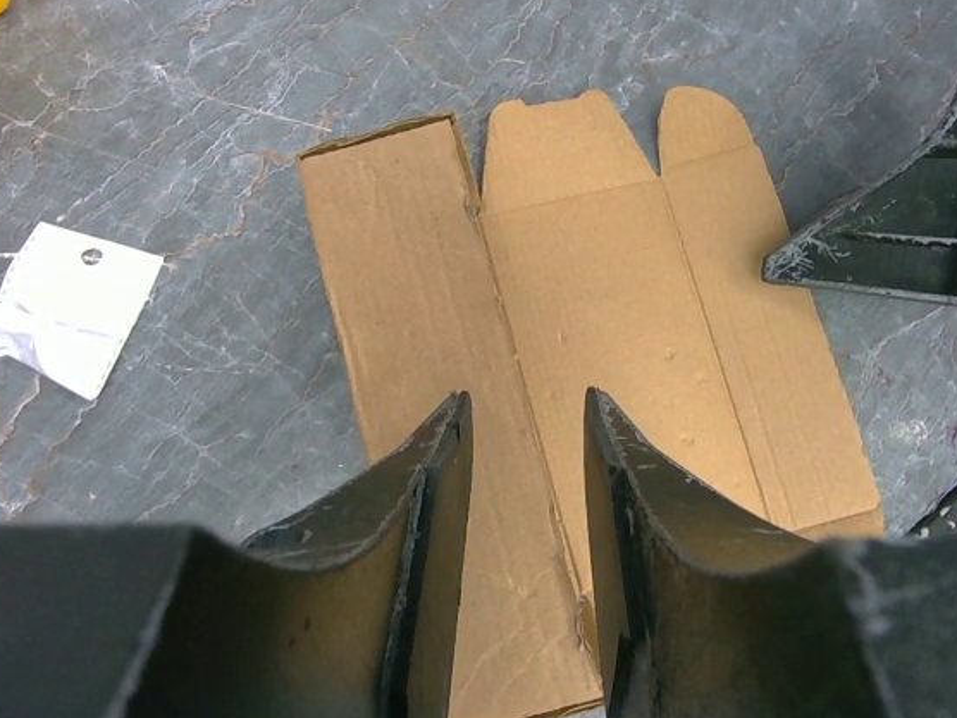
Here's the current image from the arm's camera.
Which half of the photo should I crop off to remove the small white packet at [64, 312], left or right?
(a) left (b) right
a
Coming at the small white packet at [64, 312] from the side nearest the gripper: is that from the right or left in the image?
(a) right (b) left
a
